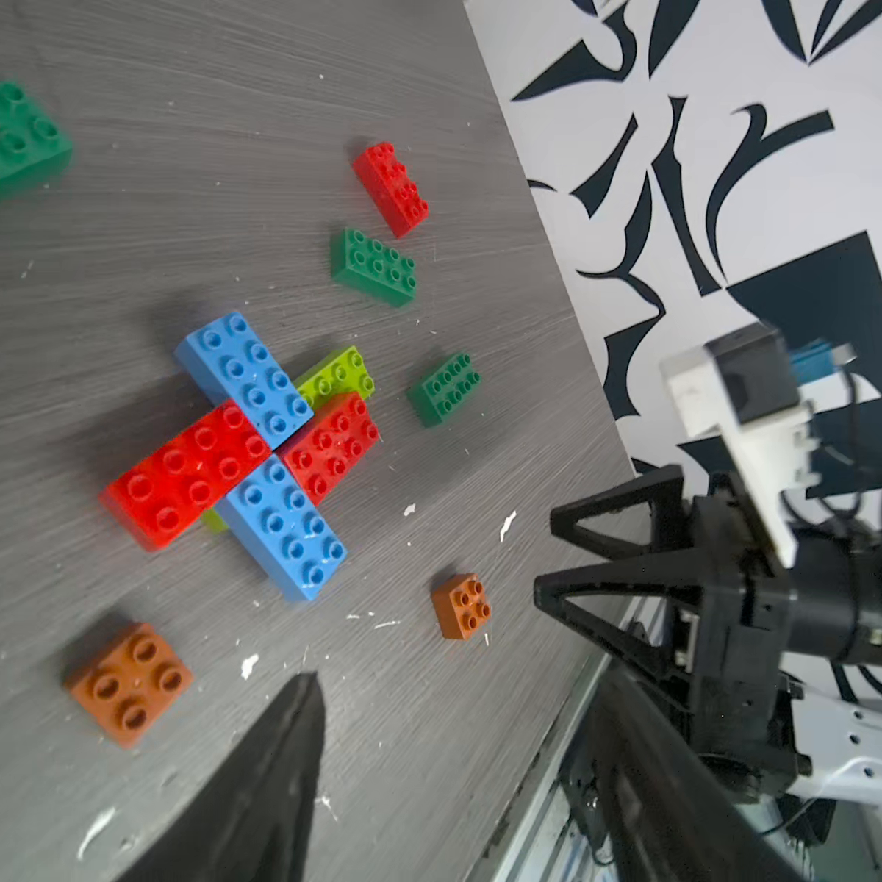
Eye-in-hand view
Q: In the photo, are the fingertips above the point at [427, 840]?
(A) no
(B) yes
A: B
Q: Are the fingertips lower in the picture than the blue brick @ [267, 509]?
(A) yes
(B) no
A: A
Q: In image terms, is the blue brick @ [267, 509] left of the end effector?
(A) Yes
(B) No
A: A
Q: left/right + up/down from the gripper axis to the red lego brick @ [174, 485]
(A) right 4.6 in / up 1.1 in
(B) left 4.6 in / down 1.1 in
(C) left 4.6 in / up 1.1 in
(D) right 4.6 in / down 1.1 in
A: B
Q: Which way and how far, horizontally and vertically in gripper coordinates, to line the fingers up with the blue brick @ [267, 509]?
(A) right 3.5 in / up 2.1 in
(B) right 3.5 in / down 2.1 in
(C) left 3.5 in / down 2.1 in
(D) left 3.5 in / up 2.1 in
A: C
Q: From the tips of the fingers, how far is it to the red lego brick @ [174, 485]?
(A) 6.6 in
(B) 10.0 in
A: A
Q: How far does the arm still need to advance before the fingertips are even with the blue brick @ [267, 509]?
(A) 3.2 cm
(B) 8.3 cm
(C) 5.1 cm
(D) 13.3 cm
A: D
